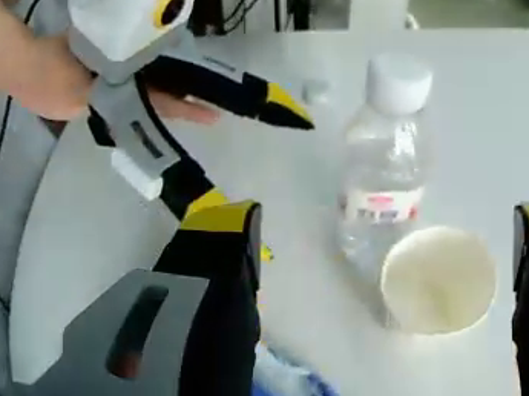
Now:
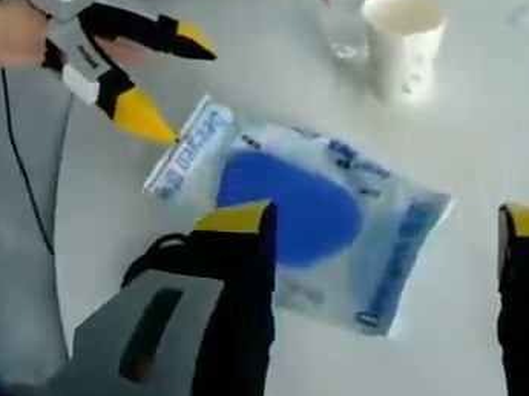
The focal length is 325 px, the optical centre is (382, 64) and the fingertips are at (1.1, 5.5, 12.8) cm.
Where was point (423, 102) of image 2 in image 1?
[432, 343]
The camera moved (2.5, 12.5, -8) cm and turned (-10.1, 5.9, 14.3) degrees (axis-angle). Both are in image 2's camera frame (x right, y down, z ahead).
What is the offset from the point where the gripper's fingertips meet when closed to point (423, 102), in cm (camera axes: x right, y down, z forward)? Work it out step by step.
In image 1: (432, 343)
Lens distortion: too large to triangulate
Estimated depth ≈ 28.6 cm
Right of the camera = (x - centre x) * depth / focal length = (423 - 382) * 28.6 / 325 = 3.6 cm
Down from the camera = (y - centre y) * depth / focal length = (102 - 64) * 28.6 / 325 = 3.3 cm
Offset = (right, down, depth) - fingertips = (3.6, 3.3, 28.6) - (1.1, 5.5, 12.8) = (2.5, -2.2, 15.8) cm
Between the fingers? no
